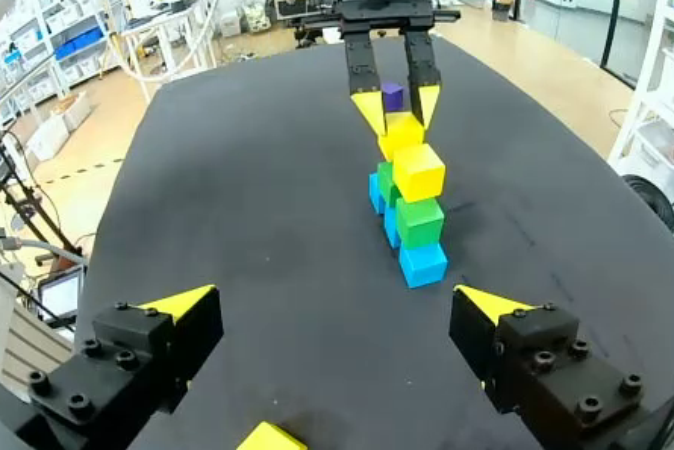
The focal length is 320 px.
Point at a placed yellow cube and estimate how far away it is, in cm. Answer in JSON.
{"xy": [406, 132], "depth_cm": 25.5}
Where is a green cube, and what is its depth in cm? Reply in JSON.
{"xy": [420, 220], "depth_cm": 22.8}
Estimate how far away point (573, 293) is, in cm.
22.2
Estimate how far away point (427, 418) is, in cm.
16.8
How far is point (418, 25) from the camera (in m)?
0.239
